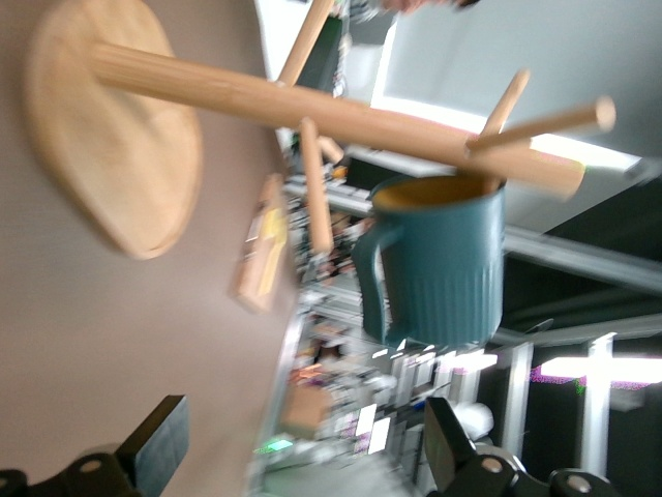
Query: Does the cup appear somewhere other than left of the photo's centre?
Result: Yes
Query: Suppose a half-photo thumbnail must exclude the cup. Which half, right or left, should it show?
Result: Left
